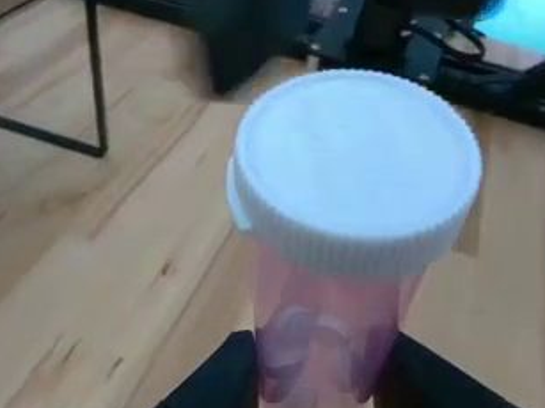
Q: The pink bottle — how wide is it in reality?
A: To grasp the pink bottle, the gripper must open about 2.6 cm.
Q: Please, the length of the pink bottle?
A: In the real world, the longest dimension of the pink bottle is about 4.4 cm.
